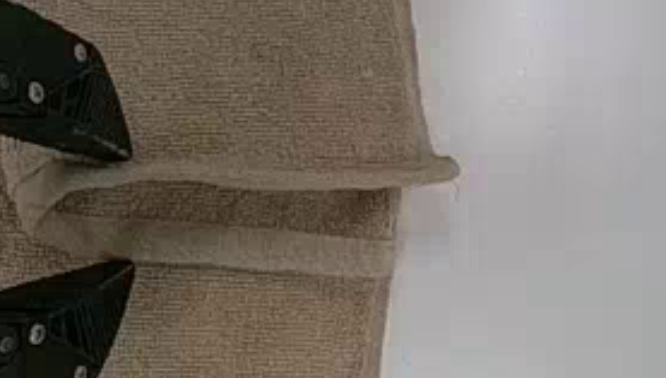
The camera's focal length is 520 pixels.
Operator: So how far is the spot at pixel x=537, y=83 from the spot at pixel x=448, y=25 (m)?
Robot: Around 0.057 m.
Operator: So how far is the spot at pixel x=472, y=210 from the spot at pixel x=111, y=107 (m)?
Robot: Around 0.169 m.
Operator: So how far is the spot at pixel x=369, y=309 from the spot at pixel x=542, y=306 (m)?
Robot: Around 0.095 m.
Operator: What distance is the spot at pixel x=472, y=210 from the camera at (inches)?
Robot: Around 10.1 in.
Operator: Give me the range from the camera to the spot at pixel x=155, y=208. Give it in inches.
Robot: Around 8.0 in.
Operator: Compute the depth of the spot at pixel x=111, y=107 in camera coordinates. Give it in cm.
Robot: Around 17.2 cm.
